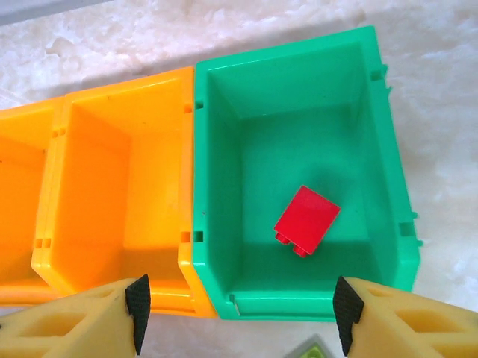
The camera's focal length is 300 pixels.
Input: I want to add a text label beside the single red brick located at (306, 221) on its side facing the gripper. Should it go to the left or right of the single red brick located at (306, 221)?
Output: left
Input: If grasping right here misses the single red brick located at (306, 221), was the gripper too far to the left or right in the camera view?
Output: left
